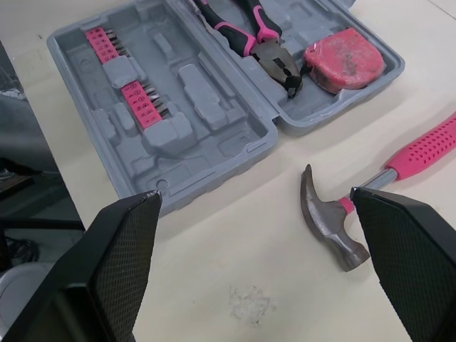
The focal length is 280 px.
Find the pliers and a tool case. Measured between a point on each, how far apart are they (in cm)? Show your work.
Pliers: at (263, 46), depth: about 24.3 cm
Tool case: at (226, 107), depth: about 22.3 cm
Difference across the image: about 6.6 cm
Depth difference = 24.3 - 22.3 = 2.0 cm
Distance = sqrt(difference across the image^2 + depth difference^2) = sqrt(6.6^2 + 2.0^2) = 6.9 cm
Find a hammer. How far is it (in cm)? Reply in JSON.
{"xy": [325, 216], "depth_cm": 19.0}
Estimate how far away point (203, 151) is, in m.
0.219
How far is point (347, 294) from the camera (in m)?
0.181
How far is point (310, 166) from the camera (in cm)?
20.8
